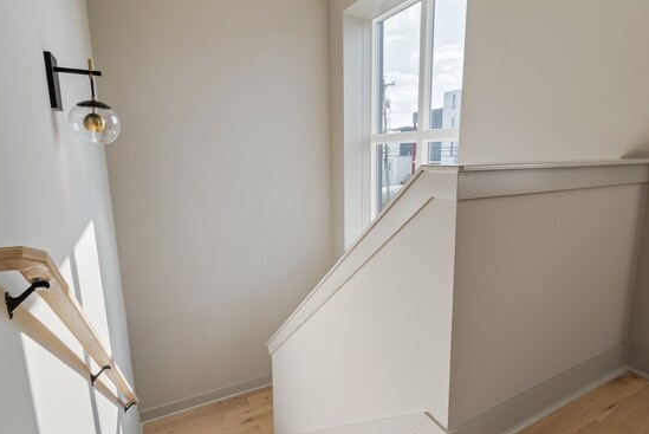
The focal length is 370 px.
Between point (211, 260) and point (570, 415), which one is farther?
point (211, 260)

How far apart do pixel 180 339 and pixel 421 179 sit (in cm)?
270

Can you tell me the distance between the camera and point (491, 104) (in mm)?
1975

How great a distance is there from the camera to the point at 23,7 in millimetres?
1006

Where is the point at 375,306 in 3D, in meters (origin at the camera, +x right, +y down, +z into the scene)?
(0.19, 0.32, 1.34)

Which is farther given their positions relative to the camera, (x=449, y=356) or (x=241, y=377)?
(x=241, y=377)

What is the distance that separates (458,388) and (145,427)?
2.87 m

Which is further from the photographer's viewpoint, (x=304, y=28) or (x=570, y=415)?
(x=304, y=28)

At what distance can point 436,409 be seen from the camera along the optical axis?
1.09 metres

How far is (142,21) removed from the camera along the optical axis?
2.64m

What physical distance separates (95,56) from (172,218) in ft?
3.82

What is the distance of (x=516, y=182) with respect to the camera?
1039 millimetres

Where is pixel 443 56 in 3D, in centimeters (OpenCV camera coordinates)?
(84, -113, 261)

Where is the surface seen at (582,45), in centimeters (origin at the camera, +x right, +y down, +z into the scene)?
(110, -73, 155)

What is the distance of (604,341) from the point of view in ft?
4.73

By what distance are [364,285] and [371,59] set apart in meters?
2.52

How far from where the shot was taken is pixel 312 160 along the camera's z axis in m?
3.39

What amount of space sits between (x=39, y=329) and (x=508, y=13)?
87.8 inches

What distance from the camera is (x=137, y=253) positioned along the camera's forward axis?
283 cm

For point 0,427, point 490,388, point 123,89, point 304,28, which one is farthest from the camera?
point 304,28

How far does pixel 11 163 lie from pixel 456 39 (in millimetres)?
2513

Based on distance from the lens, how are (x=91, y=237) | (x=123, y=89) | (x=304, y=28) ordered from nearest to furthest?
(x=91, y=237) → (x=123, y=89) → (x=304, y=28)

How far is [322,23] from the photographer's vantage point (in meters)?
3.27
